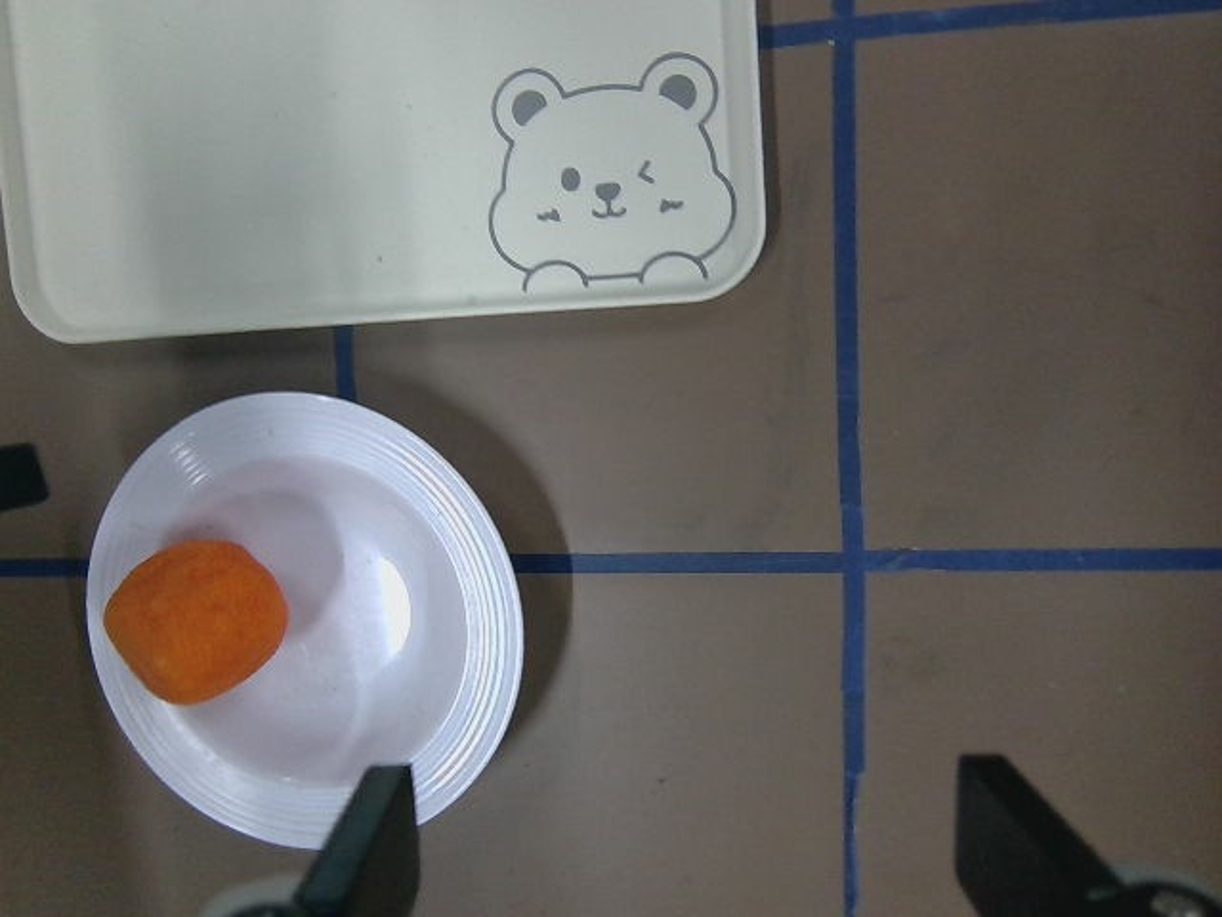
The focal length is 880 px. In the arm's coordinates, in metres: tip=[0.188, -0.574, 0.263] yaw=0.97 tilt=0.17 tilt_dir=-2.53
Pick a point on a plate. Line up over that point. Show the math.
Plate: pixel (396, 663)
Where the gripper would land: (732, 561)
Offset right in the picture ≈ -0.169 m
Offset up in the picture ≈ -0.054 m
Picture right, in the arm's axes = (cos(yaw), sin(yaw)) = (cos(0.97), sin(0.97)) = (0.565, 0.825)
Picture up, in the arm's axes = (-sin(yaw), cos(yaw)) = (-0.825, 0.565)
Move = offset right × picture right + offset up × picture up = -0.169 × (0.565, 0.825) + (-0.054) × (-0.825, 0.565) = (-0.051, -0.170) m
New position = tip + move = (0.188, -0.574) + (-0.051, -0.170) = (0.137, -0.744) m
Length of the move = √((-0.051)² + (-0.170)²) = 0.177 m
Lined up before moving (within 0.02 m)? 0.177 ≥ 0.02, so no
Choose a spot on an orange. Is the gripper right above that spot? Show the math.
Orange: pixel (197, 619)
Where the gripper would land: (732, 561)
Offset right in the picture ≈ -0.232 m
Offset up in the picture ≈ -0.019 m
Picture right, in the arm's axes = (cos(yaw), sin(yaw)) = (cos(0.97), sin(0.97)) = (0.565, 0.825)
Picture up, in the arm's axes = (-sin(yaw), cos(yaw)) = (-0.825, 0.565)
Move = offset right × picture right + offset up × picture up = -0.232 × (0.565, 0.825) + (-0.019) × (-0.825, 0.565) = (-0.115, -0.202) m
New position = tip + move = (0.188, -0.574) + (-0.115, -0.202) = (0.073, -0.776) m
Length of the move = √((-0.115)² + (-0.202)²) = 0.232 m
Lined up (within 0.02 m)? 0.232 ≥ 0.02, so no
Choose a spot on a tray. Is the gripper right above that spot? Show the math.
Tray: pixel (260, 163)
Where the gripper would land: (732, 561)
Offset right in the picture ≈ -0.227 m
Offset up in the picture ≈ 0.196 m
Picture right, in the arm's axes = (cos(yaw), sin(yaw)) = (cos(0.97), sin(0.97)) = (0.565, 0.825)
Picture up, in the arm's axes = (-sin(yaw), cos(yaw)) = (-0.825, 0.565)
Move = offset right × picture right + offset up × picture up = -0.227 × (0.565, 0.825) + 0.196 × (-0.825, 0.565) = (-0.290, -0.077) m
New position = tip + move = (0.188, -0.574) + (-0.290, -0.077) = (-0.102, -0.651) m
Length of the move = √((-0.290)² + (-0.077)²) = 0.300 m
Lined up (within 0.02 m)? 0.300 ≥ 0.02, so no
